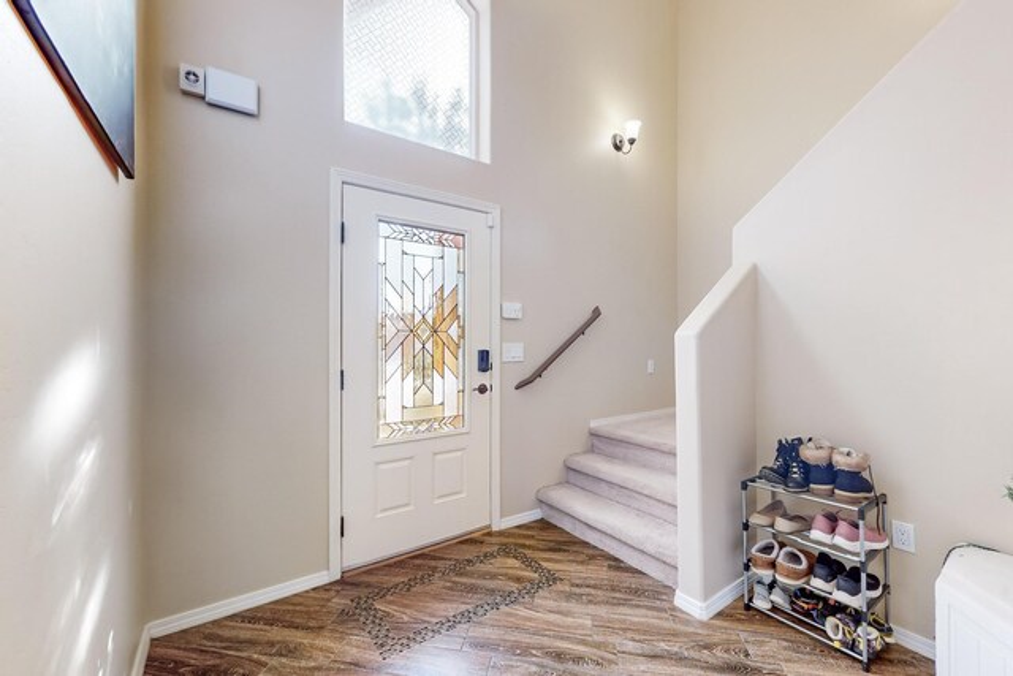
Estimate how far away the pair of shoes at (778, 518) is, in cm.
199.5
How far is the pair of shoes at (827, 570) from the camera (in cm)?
181.5
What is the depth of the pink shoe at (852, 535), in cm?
171.0
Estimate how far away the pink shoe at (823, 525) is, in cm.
181.2
